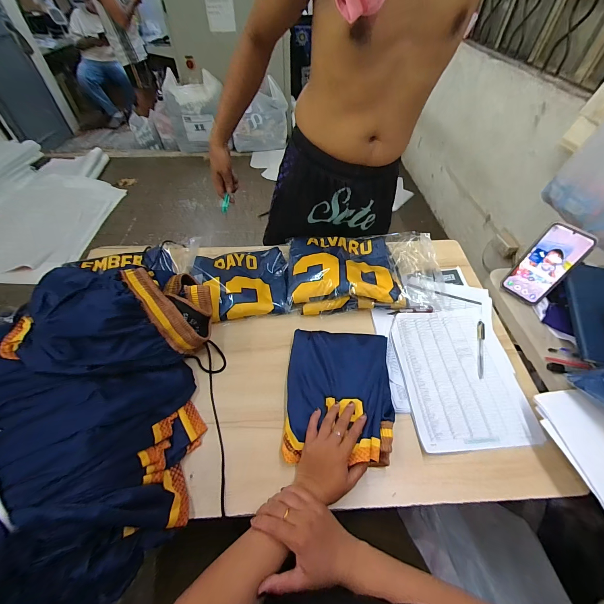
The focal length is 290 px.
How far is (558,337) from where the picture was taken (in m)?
0.577

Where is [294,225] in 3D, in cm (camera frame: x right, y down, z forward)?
(-2.0, -21.0, 78.7)

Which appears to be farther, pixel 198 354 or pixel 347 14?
pixel 198 354

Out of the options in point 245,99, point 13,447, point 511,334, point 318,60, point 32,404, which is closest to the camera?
point 13,447

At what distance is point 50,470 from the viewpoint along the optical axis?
14.18 inches

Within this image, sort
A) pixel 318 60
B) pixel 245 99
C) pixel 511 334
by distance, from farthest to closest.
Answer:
pixel 245 99
pixel 511 334
pixel 318 60

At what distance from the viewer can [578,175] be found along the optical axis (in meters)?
0.646

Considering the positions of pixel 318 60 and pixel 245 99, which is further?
pixel 245 99

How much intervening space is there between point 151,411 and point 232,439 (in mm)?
147

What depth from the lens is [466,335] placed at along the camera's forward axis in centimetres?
61.7

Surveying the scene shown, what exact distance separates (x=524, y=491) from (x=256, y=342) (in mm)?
534

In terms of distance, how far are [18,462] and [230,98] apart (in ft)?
2.504

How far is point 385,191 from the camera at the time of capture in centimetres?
76.4

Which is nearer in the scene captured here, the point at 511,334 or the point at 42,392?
the point at 42,392

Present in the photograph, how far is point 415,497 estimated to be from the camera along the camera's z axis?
46.3cm

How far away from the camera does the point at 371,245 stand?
0.719 metres

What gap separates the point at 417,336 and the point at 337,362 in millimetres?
197

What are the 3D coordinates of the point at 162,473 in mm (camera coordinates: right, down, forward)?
(-218, 267, 448)

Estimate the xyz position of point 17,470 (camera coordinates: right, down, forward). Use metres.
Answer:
(-0.350, 0.208, 0.353)

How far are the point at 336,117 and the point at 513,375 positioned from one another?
63.5 cm

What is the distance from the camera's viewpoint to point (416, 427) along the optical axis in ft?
1.695

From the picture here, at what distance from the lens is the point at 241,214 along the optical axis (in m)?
2.066

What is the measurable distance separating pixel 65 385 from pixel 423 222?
2.164m
